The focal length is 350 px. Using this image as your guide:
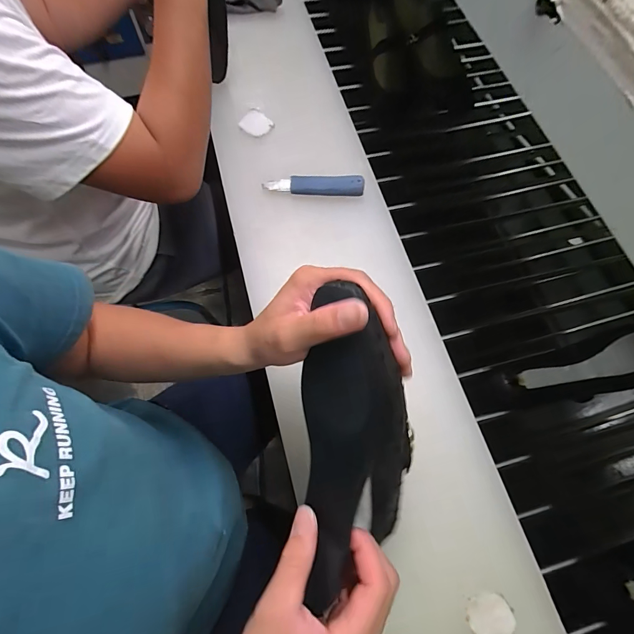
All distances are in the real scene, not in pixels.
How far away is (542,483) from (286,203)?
21.23 inches

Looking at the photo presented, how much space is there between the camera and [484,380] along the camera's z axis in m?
0.50

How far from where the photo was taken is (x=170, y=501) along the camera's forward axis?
31.0 cm

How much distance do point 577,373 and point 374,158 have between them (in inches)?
19.94

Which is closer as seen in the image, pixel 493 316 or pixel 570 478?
pixel 570 478

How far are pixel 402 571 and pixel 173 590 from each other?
240mm

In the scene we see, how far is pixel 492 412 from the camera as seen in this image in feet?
1.60

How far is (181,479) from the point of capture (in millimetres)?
348

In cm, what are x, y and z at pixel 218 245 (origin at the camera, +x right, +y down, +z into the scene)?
(-18.3, -13.1, 66.7)

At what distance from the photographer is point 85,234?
0.57 metres

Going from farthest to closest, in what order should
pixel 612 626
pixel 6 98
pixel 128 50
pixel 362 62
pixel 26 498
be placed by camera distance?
pixel 128 50 → pixel 362 62 → pixel 612 626 → pixel 6 98 → pixel 26 498

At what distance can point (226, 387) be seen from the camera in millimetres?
621

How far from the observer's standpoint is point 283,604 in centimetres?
24.1

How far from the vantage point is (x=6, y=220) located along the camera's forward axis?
1.612ft

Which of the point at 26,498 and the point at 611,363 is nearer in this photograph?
the point at 26,498

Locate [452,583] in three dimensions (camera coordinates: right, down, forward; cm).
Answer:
(14.6, 28.8, 35.9)

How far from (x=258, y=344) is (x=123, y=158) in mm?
293

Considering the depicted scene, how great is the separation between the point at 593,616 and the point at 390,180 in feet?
2.27

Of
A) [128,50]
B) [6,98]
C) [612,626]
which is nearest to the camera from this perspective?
[6,98]

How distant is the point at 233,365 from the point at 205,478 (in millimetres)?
148

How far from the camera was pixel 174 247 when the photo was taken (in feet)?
2.14

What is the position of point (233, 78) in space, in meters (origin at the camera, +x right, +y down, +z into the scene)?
(-0.146, -0.419, 0.647)

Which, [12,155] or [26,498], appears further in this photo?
[12,155]
